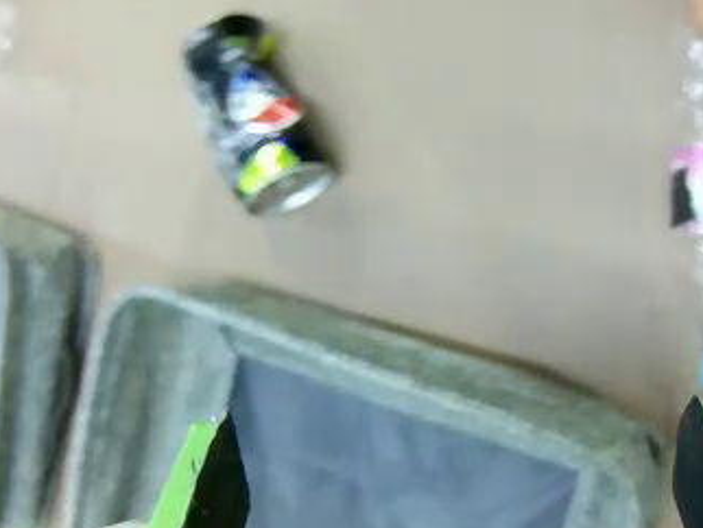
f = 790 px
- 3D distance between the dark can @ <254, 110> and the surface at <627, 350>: 22.7cm
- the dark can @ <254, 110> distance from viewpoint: 41.9cm
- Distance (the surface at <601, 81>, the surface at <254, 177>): 18.3cm
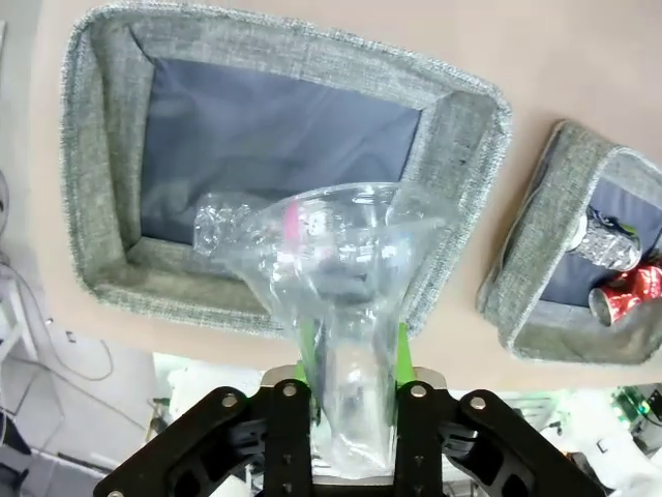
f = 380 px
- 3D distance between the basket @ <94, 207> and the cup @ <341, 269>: 21.0cm
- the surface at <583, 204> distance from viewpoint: 24.3cm
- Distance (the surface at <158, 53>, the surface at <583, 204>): 34.3cm
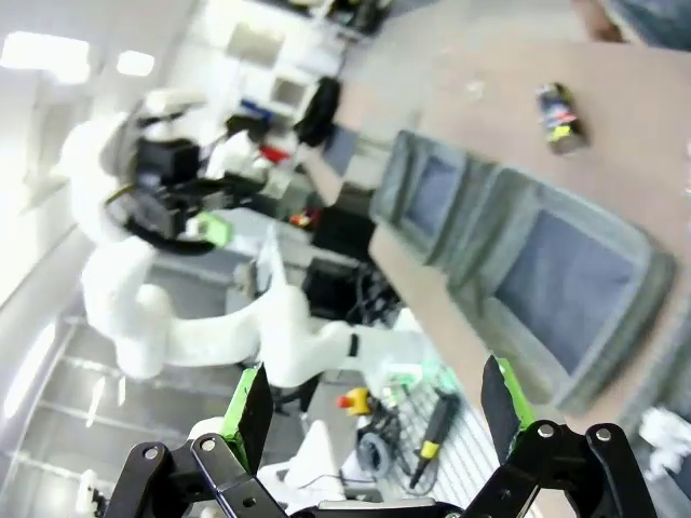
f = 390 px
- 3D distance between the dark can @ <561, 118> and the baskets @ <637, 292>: 28.6cm
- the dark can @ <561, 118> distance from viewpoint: 46.5cm
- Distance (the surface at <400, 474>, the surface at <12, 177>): 257.5cm
